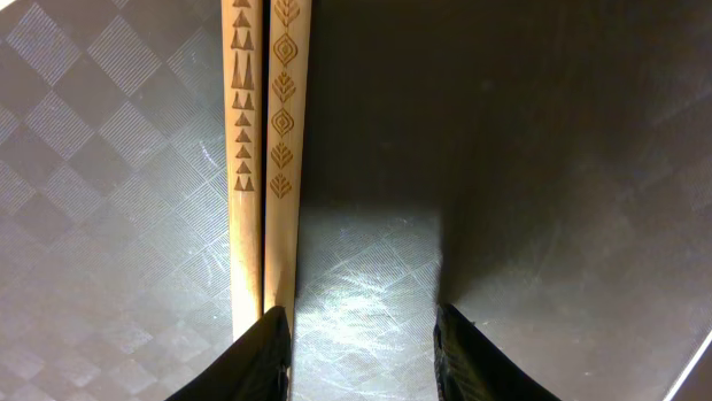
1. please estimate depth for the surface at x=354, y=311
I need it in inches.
4.1in
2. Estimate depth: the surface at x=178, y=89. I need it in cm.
8.4cm
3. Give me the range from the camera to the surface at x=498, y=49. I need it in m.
0.077m
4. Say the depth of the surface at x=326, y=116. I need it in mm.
84mm
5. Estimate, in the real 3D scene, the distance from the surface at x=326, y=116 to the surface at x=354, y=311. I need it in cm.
5.5cm
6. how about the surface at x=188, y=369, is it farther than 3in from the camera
yes
